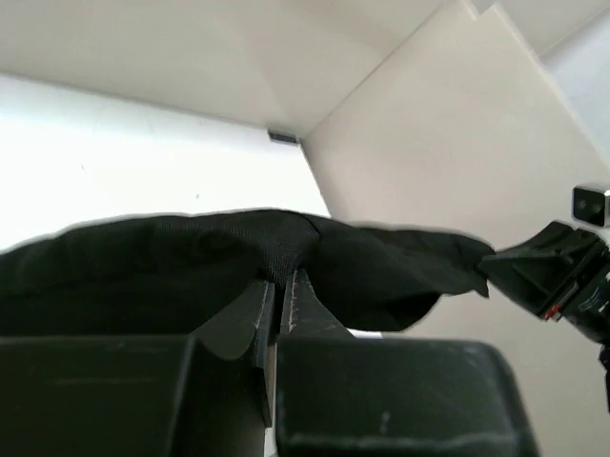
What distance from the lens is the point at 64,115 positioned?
0.611 metres

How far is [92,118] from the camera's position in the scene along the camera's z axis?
0.643 meters

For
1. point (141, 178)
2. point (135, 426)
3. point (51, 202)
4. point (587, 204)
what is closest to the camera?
point (135, 426)

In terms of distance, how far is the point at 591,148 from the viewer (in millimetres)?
662

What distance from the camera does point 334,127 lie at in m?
1.020

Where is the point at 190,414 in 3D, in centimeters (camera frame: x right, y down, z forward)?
(-1.1, 1.9, 3.8)

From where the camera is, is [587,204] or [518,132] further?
[518,132]

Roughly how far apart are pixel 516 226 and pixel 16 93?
2.994ft

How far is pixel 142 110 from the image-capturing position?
724 millimetres

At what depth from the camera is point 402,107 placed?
888 mm

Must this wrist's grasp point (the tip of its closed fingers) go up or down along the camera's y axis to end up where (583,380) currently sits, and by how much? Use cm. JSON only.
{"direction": "down", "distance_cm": 26.2}

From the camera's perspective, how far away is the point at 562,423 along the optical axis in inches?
28.33

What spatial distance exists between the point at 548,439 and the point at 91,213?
0.941m

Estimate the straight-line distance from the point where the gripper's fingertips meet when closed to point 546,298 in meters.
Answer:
0.345

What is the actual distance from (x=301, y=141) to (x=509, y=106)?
54.0 centimetres

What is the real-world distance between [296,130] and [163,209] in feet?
1.684

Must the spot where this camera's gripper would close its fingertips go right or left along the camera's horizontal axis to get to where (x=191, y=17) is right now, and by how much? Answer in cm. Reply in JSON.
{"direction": "left", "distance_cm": 16.9}

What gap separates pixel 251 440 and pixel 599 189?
0.464 meters

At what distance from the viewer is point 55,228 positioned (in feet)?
1.735

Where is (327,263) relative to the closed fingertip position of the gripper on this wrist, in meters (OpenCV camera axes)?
(0.020, -0.002, 0.032)

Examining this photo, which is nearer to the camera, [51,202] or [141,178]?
[51,202]

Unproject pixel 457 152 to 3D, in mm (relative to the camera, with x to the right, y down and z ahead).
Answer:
(349, -173, 812)

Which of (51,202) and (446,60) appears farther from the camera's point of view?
(446,60)

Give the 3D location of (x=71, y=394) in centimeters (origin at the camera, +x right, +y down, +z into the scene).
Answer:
(-1.9, 1.4, 3.1)

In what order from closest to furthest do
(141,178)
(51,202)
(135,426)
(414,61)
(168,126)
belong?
(135,426) → (51,202) → (141,178) → (168,126) → (414,61)

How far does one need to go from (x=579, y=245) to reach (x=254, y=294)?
0.393m

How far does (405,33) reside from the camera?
2.752 feet
